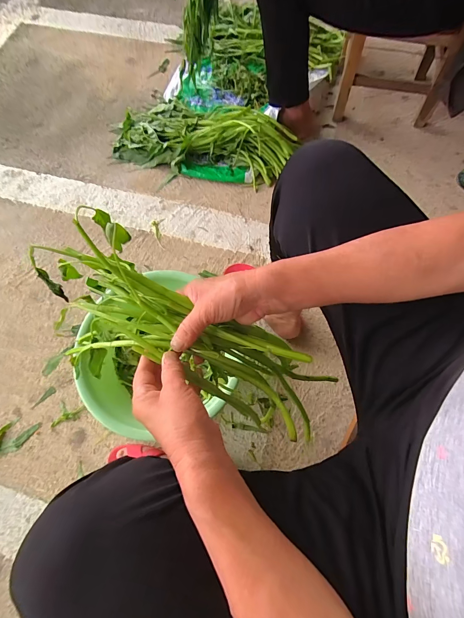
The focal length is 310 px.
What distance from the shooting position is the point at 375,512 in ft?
0.94

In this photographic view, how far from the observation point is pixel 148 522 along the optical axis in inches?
10.15

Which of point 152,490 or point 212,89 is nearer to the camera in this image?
point 152,490

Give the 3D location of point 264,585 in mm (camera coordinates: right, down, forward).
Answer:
(23, 196, 219)

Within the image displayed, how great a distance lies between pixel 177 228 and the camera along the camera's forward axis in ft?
2.85

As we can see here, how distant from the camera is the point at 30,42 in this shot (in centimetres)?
108.5

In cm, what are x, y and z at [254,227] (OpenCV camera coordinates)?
(6.2, -22.8, 87.1)

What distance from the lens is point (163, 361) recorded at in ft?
1.10

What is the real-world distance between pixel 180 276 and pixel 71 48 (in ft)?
3.30

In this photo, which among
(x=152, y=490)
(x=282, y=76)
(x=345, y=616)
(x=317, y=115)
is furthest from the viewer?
(x=317, y=115)

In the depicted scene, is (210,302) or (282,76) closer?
(210,302)

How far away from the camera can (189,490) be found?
248 mm

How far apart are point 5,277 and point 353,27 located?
1.05 meters

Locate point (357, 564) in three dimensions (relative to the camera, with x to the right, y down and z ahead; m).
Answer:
(0.106, 0.216, 0.262)

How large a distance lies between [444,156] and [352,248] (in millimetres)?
926

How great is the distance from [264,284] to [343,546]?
246mm

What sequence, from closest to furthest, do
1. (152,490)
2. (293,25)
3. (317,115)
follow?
(152,490) < (293,25) < (317,115)

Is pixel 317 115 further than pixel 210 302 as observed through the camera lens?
Yes

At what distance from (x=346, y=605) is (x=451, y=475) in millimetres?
129

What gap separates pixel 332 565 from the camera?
26.4 centimetres

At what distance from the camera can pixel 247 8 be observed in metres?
1.00

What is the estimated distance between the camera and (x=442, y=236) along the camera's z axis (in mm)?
283

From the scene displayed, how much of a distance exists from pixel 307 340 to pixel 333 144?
474 mm
